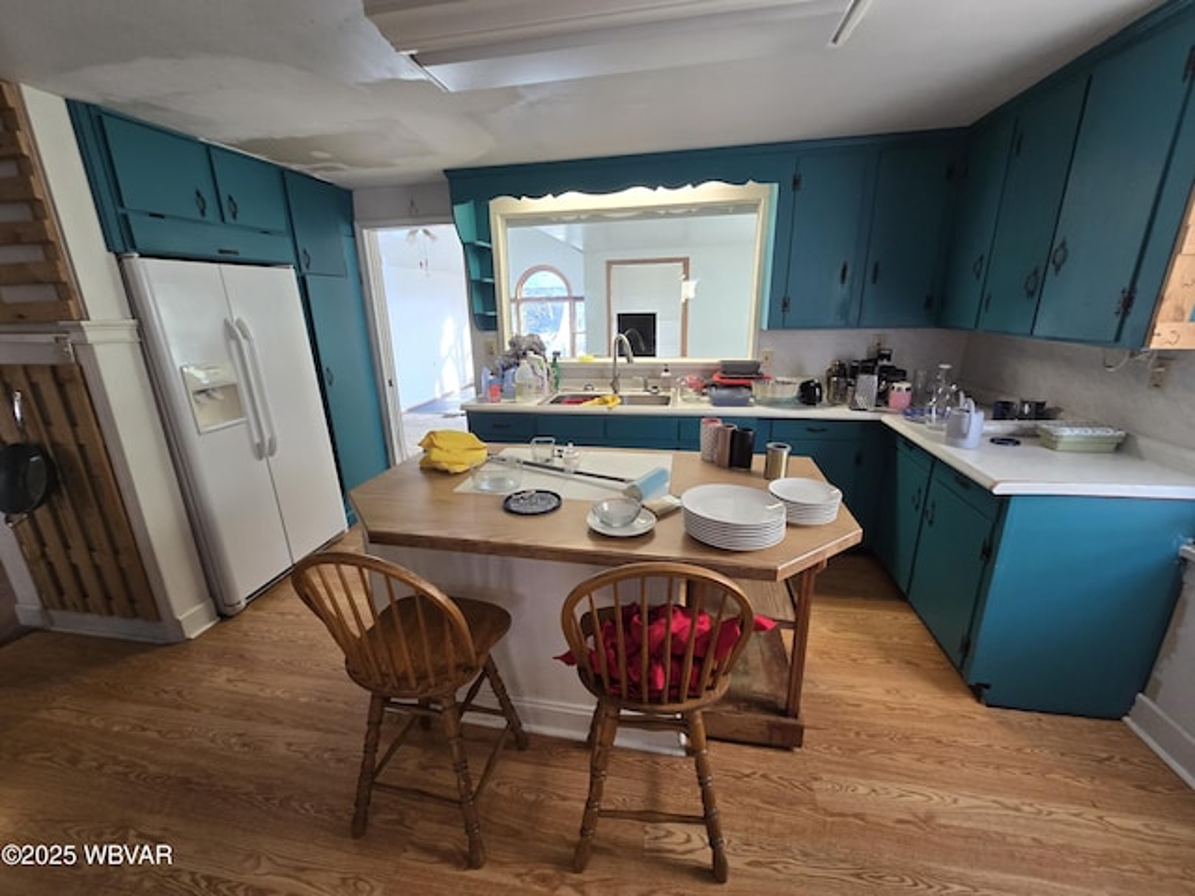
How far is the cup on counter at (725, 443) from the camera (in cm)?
183.8
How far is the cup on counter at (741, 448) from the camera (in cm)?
178.7
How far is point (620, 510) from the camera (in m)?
1.420
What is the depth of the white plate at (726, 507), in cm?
142.8
